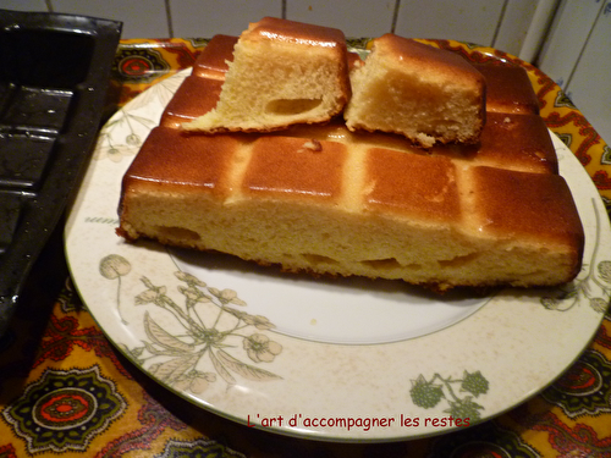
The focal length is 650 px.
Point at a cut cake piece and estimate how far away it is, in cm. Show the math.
Position in the image: (359, 200)
Edges: (125, 175), (579, 222)
Size in pixels = √((579 - 125)² + (222 - 175)²) = 456 px
Actual size ≈ 20.0 cm
Distance from the camera = focal length × actual size / size in pixels = 650 × 20.0 / 456 = 28.5 cm
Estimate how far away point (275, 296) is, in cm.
29.3
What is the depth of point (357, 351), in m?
0.266
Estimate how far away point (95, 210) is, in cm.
30.4
